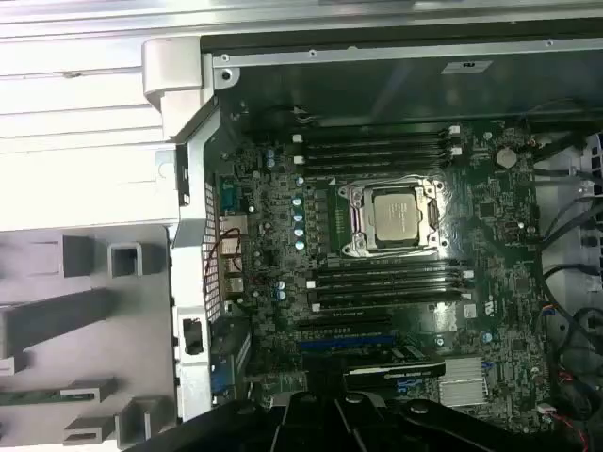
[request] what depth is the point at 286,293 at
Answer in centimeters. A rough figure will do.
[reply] About 35 cm
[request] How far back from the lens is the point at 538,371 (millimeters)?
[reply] About 358 mm
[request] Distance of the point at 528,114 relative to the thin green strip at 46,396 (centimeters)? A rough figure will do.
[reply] About 53 cm
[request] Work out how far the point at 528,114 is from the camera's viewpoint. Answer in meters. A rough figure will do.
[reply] About 0.36 m
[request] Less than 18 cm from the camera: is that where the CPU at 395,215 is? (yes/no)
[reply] No
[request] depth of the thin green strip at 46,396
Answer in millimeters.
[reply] About 350 mm
